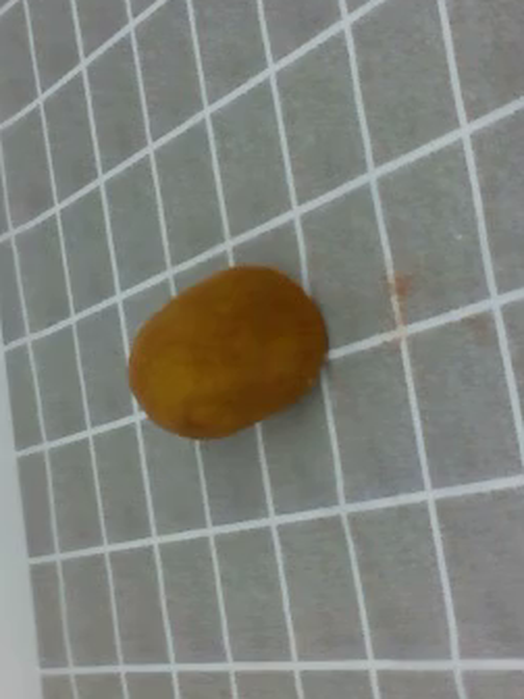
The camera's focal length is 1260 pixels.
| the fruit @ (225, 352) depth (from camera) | 40.0cm |
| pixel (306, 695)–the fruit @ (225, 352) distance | 11.8cm |
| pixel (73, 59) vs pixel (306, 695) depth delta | 14.1cm |
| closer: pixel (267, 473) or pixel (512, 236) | pixel (512, 236) |
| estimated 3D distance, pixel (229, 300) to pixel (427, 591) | 11.1cm |
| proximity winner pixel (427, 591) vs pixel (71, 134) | pixel (427, 591) |
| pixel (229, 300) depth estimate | 40.6cm |
